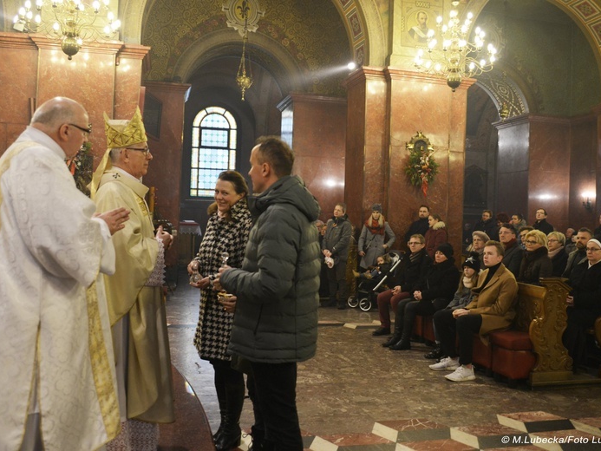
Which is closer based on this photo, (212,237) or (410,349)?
(212,237)

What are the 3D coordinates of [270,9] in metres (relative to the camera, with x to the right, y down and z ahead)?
(-0.79, -5.62, 15.37)

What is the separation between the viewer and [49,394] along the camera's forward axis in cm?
246

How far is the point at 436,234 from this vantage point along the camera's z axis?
9.99 m

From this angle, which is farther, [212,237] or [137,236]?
[212,237]

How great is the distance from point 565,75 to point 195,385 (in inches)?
602

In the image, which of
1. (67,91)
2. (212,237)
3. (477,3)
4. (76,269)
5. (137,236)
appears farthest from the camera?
(477,3)

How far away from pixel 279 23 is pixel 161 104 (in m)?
3.75

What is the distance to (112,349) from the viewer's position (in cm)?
280

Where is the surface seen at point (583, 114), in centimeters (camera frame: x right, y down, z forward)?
(784, -307, 1629)

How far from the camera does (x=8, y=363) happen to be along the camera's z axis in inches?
95.0

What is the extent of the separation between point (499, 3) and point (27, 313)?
16372mm

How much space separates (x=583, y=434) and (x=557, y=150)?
13985mm

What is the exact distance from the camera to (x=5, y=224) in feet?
8.03

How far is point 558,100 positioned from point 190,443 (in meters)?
16.1

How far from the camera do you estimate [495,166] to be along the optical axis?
22922mm

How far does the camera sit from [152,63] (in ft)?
49.2

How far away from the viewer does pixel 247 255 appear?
2.91m

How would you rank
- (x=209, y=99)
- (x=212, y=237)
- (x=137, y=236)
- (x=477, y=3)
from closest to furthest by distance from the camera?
(x=137, y=236) < (x=212, y=237) < (x=477, y=3) < (x=209, y=99)

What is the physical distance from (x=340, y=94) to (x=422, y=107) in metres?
4.66

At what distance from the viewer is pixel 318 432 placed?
168 inches

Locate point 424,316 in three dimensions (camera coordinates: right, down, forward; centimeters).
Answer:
(151, 111, 719)

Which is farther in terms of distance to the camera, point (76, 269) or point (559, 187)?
point (559, 187)
